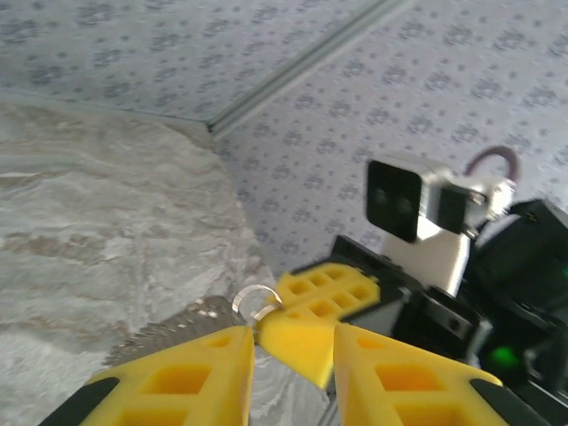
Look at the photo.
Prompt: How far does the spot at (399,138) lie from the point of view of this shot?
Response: approximately 72 cm

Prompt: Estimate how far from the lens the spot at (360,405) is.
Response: approximately 6 cm

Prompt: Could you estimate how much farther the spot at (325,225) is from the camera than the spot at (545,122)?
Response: approximately 21 cm

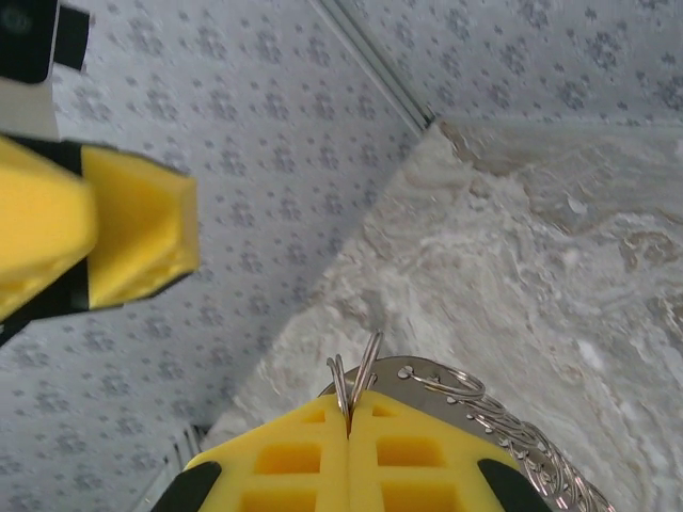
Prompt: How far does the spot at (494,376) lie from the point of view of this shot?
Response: approximately 44 cm

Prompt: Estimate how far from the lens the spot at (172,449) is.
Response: approximately 76 cm

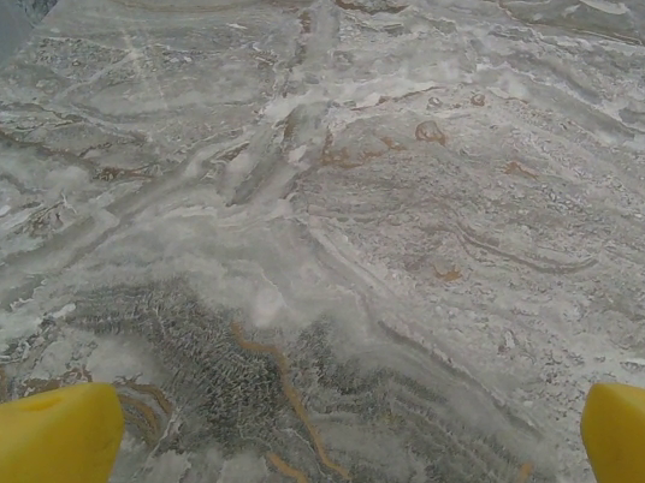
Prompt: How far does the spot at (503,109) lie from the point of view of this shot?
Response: approximately 22 cm

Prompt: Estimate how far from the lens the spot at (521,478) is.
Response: approximately 13 cm

